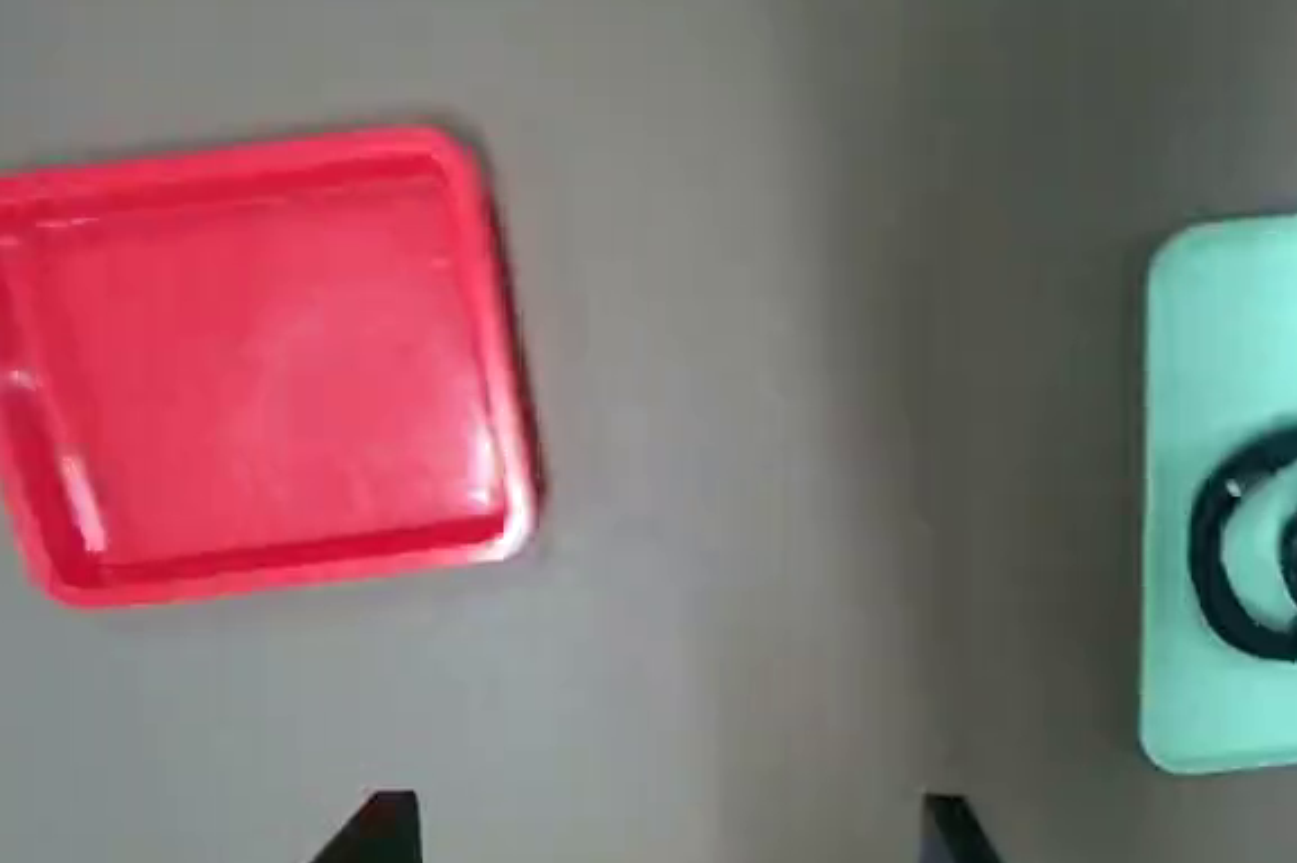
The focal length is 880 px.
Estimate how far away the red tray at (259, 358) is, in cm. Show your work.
True span ≈ 26.6 cm
Opposite edges: (230, 147), (285, 584)
Apparent span = √((285 - 230)² + (584 - 147)²) = 440 px
Distance from the camera = focal length · true span / apparent span = 880 · 26.6 / 440 = 53.2 cm
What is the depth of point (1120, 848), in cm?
64.8
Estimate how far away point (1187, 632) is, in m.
0.60
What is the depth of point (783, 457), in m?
0.57
